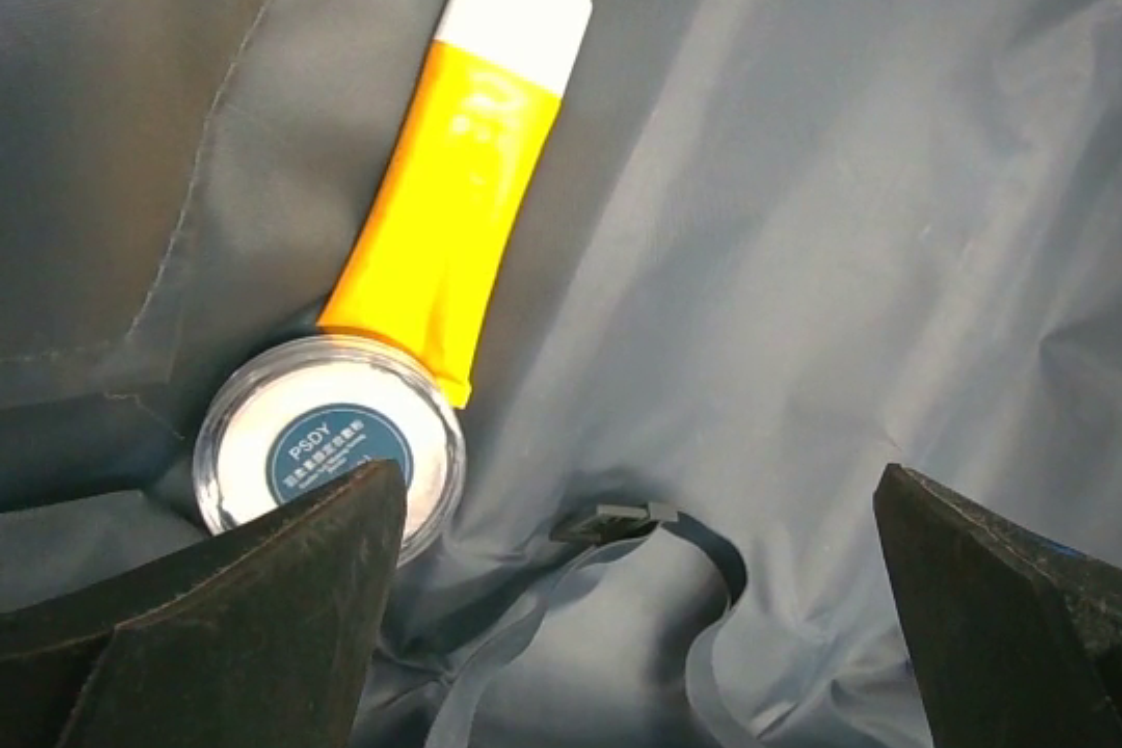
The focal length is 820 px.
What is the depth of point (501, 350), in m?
0.231
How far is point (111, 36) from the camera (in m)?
0.116
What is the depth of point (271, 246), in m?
0.194
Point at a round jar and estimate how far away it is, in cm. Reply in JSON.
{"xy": [321, 406], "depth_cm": 19.6}
